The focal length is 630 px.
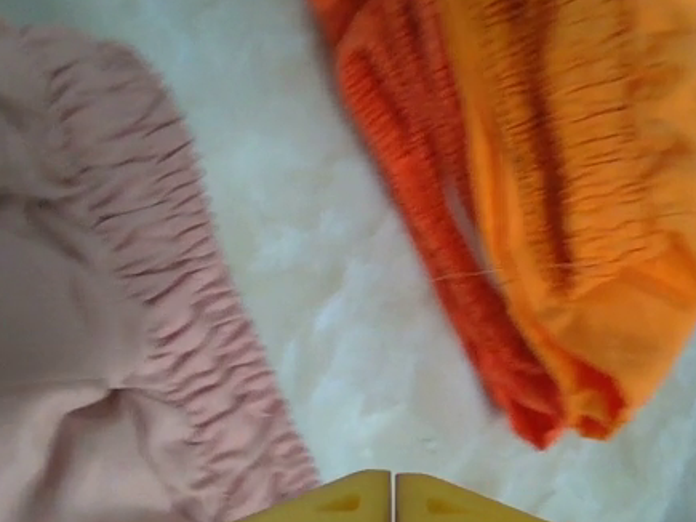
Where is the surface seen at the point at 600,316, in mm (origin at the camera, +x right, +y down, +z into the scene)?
(100, 22, 242)

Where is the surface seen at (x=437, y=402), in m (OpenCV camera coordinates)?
(0.036, 0.057, 0.252)

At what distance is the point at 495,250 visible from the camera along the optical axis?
8.96 inches

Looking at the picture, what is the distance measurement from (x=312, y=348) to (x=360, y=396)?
2.7 cm

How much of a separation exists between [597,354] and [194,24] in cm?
17.8

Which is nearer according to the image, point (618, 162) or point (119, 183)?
point (119, 183)

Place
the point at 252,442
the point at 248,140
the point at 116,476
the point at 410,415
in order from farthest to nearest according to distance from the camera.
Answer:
the point at 410,415 → the point at 248,140 → the point at 252,442 → the point at 116,476

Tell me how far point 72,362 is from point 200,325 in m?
0.03

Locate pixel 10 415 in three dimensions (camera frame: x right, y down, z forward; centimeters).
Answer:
(-6.5, 3.0, 12.5)

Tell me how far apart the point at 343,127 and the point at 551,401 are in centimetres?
13.7

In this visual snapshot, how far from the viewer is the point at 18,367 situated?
0.12m

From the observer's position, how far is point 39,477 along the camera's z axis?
0.416 feet

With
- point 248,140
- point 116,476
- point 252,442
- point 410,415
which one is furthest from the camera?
point 410,415

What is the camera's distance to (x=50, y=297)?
0.13 meters

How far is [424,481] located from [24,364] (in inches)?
3.27

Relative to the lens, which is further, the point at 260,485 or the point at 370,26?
the point at 370,26

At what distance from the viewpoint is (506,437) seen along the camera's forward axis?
277 mm

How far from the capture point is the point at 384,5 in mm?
217

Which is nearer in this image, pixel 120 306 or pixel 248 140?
pixel 120 306

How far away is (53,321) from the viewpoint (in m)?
0.13

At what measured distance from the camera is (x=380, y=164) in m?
0.25

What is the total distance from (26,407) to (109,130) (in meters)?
0.06

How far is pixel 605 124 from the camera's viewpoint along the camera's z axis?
0.23m
